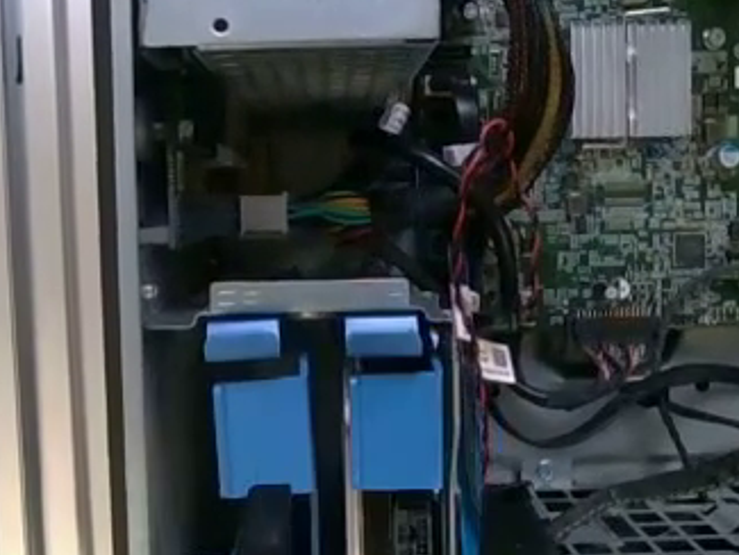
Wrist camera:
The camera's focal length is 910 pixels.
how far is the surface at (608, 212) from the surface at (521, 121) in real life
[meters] 0.081 meters.
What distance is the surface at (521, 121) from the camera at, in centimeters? 27.1 centimeters.
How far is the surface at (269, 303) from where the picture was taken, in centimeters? 19.8 centimeters.
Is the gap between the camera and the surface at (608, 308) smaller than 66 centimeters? Yep.
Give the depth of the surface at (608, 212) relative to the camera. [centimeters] 33.6 centimeters.
